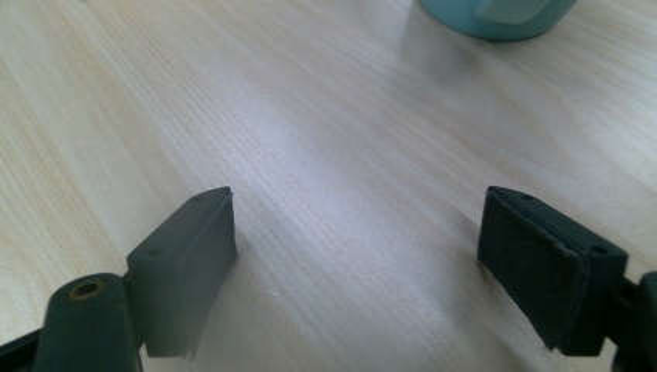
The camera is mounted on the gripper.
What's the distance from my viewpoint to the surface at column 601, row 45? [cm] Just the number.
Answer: 14.7
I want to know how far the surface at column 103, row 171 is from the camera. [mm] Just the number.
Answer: 118
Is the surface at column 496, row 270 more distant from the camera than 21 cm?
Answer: No
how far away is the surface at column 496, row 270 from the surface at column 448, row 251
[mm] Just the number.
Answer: 16
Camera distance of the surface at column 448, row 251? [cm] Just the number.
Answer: 10.6
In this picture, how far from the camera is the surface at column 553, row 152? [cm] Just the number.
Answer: 12.3
